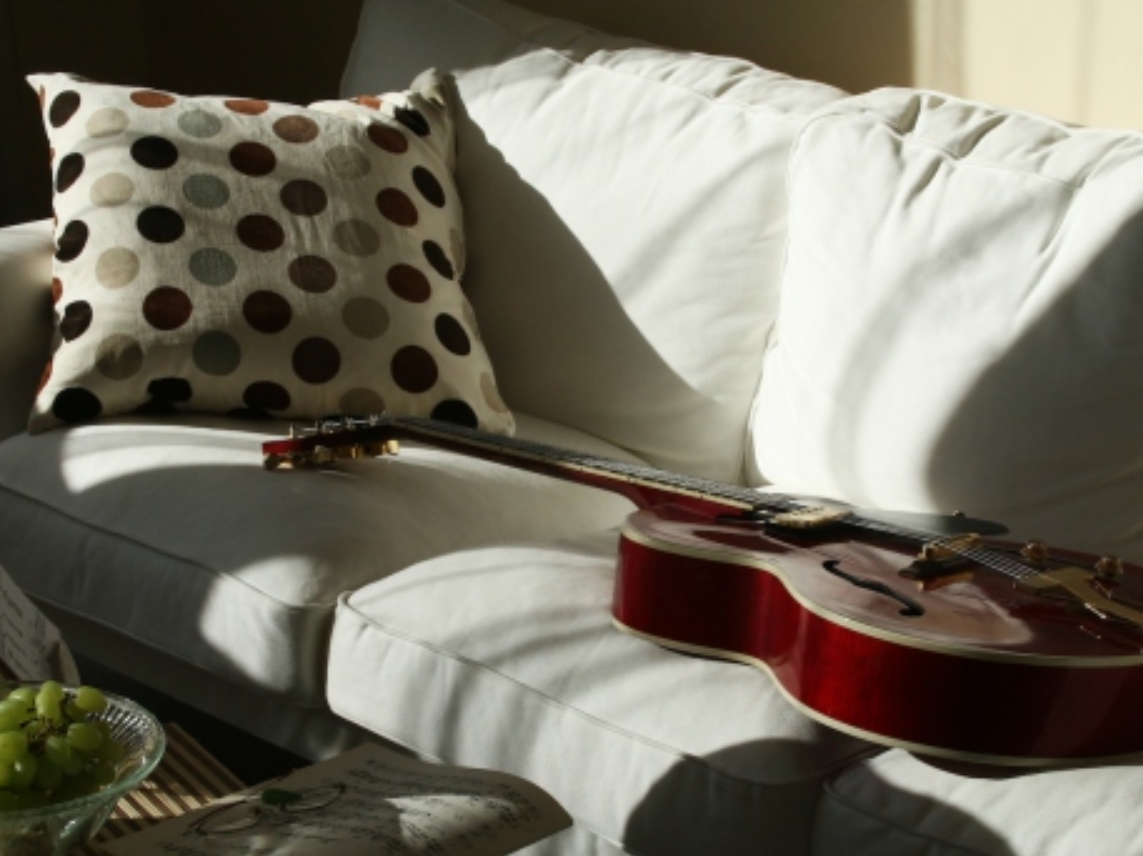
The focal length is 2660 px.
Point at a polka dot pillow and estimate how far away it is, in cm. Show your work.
Location: (256, 256)
Edge pixels: (56, 226), (461, 291)
Size in the image = √((461 − 56)² + (291 − 226)²) = 410 px
Physical size ≈ 48.5 cm
Distance from the camera = focal length × physical size / size in the image = 2660 × 48.5 / 410 = 314.7 cm
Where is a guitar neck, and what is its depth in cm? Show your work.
Location: (581, 469)
Edge pixels: (391, 424), (756, 504)
Size in the image = √((756 − 391)² + (504 − 424)²) = 374 px
Physical size ≈ 38.7 cm
Distance from the camera = focal length × physical size / size in the image = 2660 × 38.7 / 374 = 275.2 cm
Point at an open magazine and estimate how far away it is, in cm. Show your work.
Location: (338, 839)
Edge pixels: (108, 854), (558, 804)
Size in the image = √((558 − 108)² + (854 − 804)²) = 453 px
Physical size ≈ 36.9 cm
Distance from the camera = focal length × physical size / size in the image = 2660 × 36.9 / 453 = 216.7 cm
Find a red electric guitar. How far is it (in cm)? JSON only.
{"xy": [879, 606], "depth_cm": 240.0}
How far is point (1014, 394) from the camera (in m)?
2.718
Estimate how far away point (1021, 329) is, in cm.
272.4
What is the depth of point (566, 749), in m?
2.506
